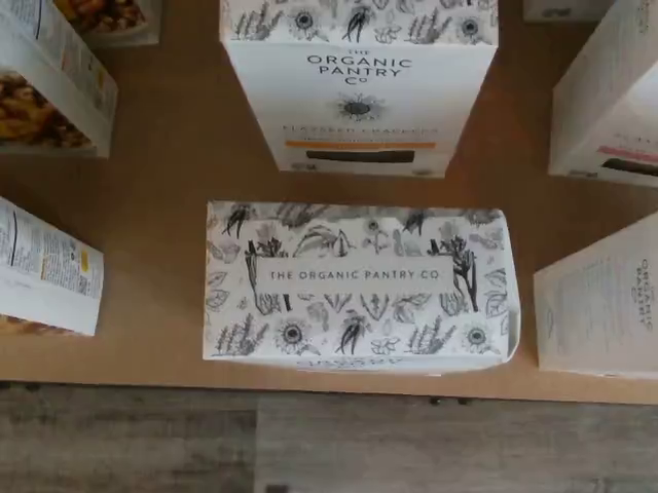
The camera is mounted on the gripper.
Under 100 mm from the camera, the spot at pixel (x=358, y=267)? No.
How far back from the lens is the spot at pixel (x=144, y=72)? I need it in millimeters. About 466 mm.
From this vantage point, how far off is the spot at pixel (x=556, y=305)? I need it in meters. About 0.375 m.
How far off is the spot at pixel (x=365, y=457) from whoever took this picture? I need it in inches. About 18.7 in.
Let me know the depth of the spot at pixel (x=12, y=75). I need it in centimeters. About 33.0 cm.
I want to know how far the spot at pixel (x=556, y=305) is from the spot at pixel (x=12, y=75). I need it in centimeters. About 33.2 cm.
